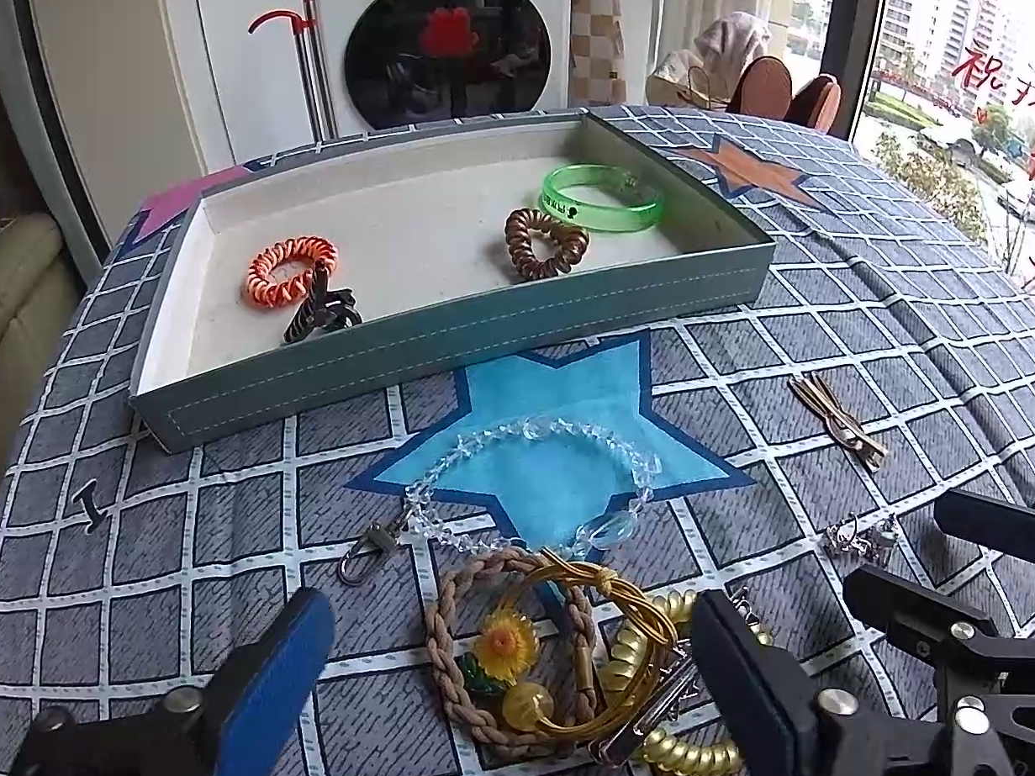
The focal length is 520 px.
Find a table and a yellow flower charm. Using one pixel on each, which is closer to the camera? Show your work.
Table: pixel (882, 350), depth ≈ 22.0 cm
Yellow flower charm: pixel (504, 647), depth ≈ 13.2 cm
Compare the depths: 13.2 < 22.0
Answer: yellow flower charm
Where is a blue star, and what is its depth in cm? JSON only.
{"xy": [562, 418], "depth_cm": 19.1}
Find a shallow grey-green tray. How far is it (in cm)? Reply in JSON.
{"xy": [452, 332], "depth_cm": 19.0}
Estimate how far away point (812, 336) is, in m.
0.22
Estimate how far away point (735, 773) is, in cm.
11.4
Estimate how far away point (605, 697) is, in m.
0.13
